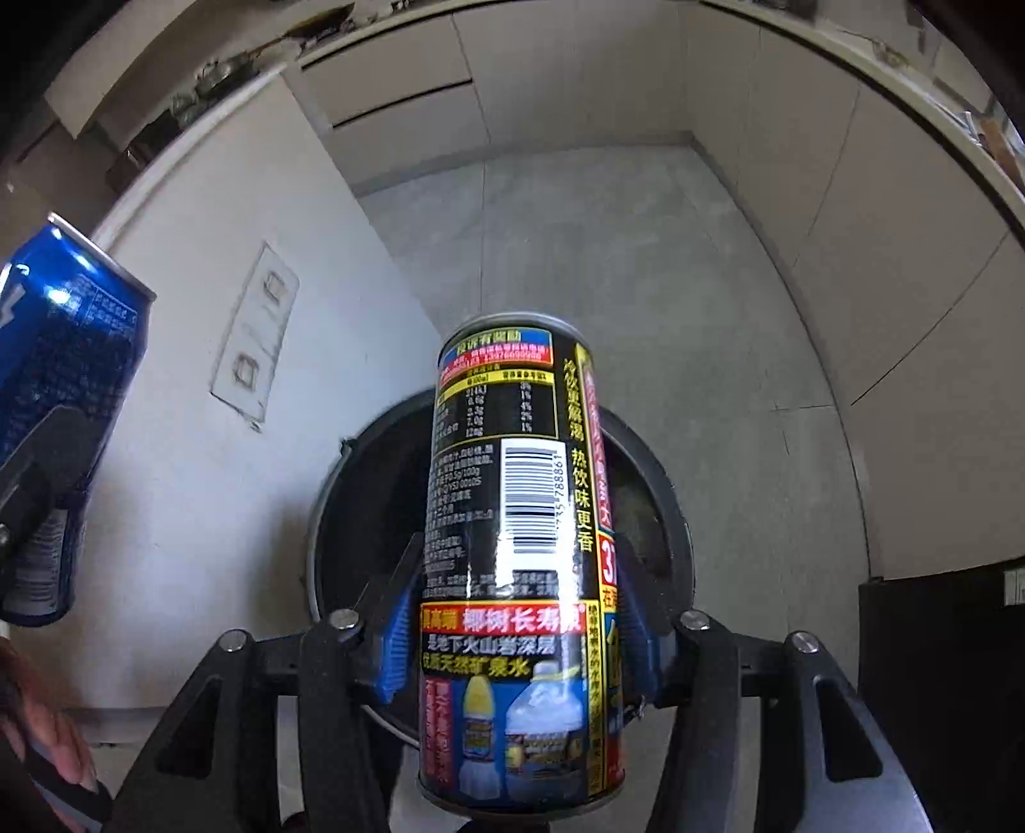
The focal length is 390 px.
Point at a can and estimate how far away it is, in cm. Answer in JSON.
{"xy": [521, 695], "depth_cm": 6.8}
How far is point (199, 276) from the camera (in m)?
0.243
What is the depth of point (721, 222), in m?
1.099
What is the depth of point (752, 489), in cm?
82.6
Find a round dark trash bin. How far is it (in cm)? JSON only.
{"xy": [371, 504], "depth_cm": 29.4}
